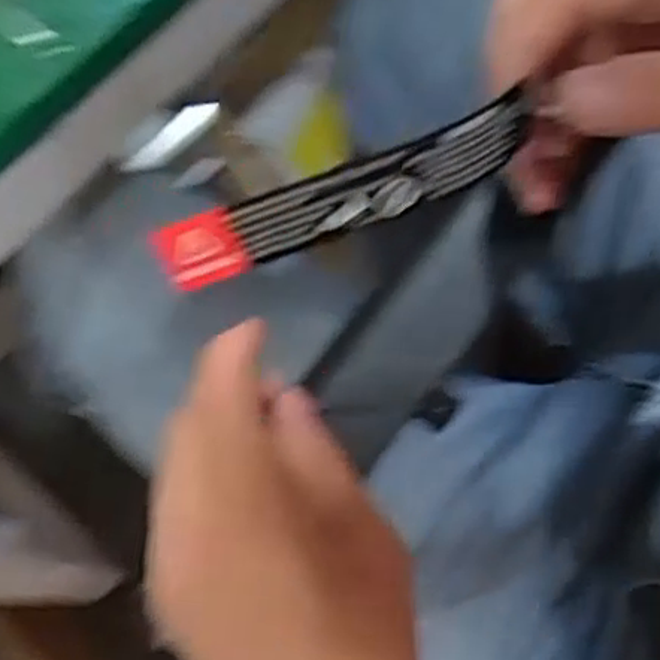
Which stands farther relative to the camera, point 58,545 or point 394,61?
point 58,545

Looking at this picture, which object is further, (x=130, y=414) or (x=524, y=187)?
(x=130, y=414)

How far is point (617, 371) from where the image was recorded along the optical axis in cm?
46.6

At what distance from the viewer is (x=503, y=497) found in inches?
17.76

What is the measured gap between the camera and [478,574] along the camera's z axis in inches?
17.18

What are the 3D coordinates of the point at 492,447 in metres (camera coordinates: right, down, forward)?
(0.079, 0.057, 0.465)

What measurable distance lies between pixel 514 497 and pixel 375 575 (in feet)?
0.59

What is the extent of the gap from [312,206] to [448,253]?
73 mm

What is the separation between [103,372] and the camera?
1.859 ft

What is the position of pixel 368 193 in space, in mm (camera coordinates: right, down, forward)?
(11, -40, 282)

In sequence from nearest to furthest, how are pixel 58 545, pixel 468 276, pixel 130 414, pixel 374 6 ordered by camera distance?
pixel 468 276 < pixel 374 6 < pixel 130 414 < pixel 58 545

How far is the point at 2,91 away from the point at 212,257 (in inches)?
3.24

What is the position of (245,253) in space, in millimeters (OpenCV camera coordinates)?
(-25, -23, 293)

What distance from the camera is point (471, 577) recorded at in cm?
43.6

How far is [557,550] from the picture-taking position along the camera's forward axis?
432mm

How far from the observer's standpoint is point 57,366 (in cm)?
56.1

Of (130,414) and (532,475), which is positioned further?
(130,414)

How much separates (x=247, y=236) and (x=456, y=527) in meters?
0.22

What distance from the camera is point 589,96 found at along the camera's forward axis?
0.876 ft

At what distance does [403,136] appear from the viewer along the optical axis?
0.55m

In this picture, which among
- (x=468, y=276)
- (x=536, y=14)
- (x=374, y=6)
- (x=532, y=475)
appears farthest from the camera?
(x=374, y=6)

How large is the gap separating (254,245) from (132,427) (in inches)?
12.68

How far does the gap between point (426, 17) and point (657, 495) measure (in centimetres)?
27.3
